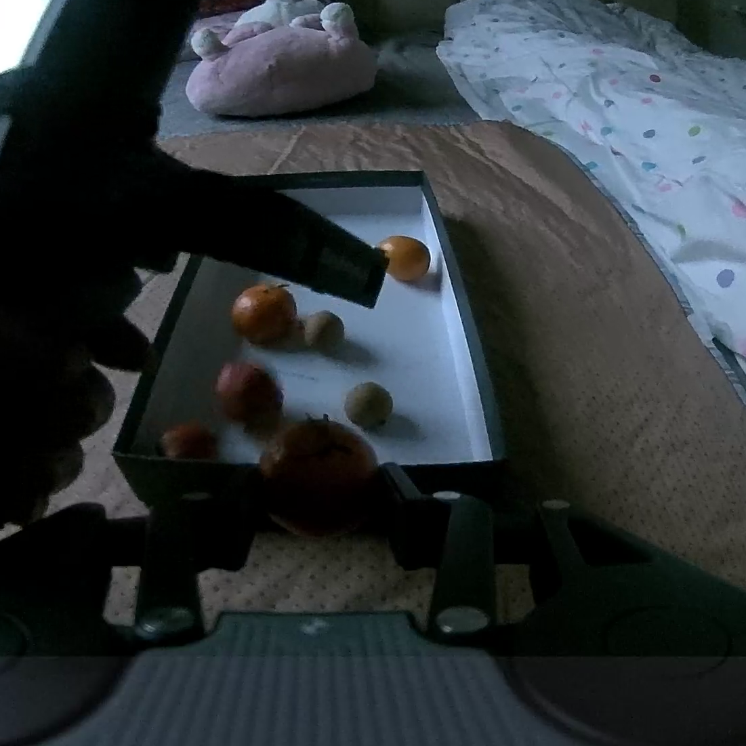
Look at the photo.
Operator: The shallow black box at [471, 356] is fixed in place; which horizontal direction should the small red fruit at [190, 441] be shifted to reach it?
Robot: Right
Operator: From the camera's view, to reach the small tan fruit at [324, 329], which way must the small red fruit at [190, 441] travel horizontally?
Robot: Right
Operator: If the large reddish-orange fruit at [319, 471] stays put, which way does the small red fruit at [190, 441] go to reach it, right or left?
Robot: Right
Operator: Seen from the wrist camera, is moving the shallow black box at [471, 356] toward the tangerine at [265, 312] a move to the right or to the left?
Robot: Left
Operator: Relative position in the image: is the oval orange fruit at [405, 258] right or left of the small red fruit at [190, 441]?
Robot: Right
